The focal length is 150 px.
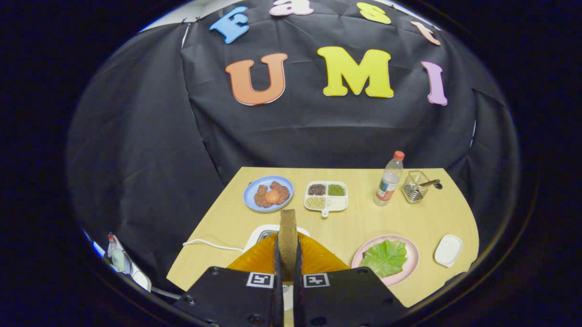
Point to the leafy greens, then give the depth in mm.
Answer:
(386, 257), 269 mm

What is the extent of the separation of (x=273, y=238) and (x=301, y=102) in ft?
2.236

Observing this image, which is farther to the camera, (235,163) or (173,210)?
(235,163)

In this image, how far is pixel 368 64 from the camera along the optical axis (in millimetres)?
498

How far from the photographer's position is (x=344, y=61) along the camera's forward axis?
20.34 inches

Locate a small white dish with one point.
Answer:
(448,250)

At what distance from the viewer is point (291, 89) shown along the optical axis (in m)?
0.637

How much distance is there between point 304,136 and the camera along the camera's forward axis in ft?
2.495

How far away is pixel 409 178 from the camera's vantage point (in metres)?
0.452

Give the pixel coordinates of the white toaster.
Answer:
(258,235)

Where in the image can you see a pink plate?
(411, 267)

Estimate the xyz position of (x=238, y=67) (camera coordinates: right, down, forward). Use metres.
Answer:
(-0.264, -0.545, 0.576)

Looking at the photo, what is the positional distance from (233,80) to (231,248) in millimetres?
815

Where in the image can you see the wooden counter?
[366,220]

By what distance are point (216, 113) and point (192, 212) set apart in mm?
659

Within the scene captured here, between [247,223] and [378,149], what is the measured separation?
2.465ft

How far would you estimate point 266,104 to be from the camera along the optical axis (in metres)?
0.684

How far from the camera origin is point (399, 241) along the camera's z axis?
29.8 cm

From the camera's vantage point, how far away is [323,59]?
529mm

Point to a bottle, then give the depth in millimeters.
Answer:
[389, 180], 406 millimeters

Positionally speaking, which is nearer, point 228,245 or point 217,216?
point 228,245

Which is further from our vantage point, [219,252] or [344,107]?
[344,107]

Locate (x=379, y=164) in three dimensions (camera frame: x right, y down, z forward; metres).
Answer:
(0.511, 0.007, 0.786)
